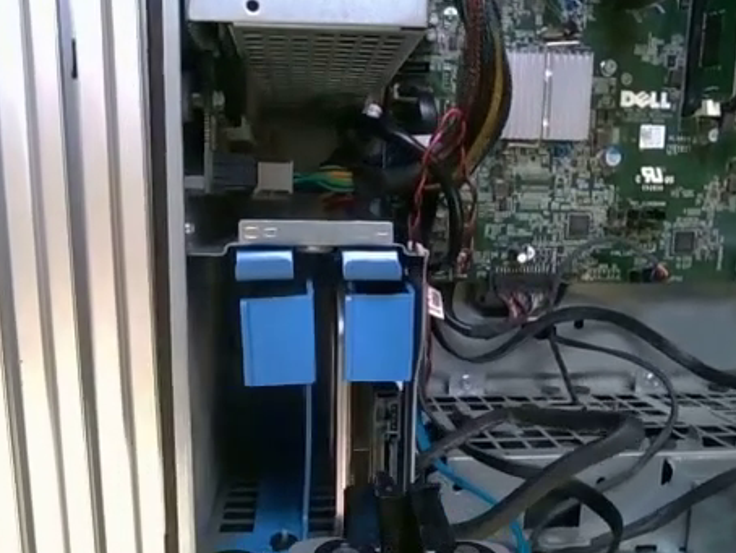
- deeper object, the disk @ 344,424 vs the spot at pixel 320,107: the spot at pixel 320,107
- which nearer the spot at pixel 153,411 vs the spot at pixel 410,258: the spot at pixel 410,258
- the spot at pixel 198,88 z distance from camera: 7 inches
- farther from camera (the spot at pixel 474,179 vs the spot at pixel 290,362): the spot at pixel 474,179
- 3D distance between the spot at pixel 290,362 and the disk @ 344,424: 1 inch
